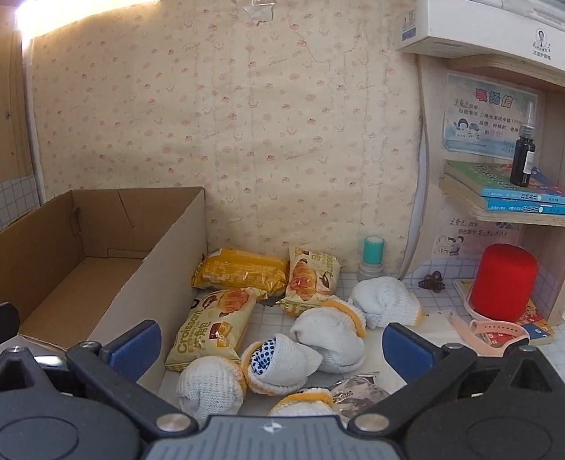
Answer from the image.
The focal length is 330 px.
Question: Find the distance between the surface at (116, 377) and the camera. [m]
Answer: 0.068

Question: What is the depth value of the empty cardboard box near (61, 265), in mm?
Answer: 427

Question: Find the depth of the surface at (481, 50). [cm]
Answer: 22.6

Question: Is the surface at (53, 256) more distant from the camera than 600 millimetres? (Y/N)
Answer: N

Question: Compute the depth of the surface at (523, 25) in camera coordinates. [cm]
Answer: 19.2

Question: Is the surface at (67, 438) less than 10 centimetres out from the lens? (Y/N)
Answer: Y

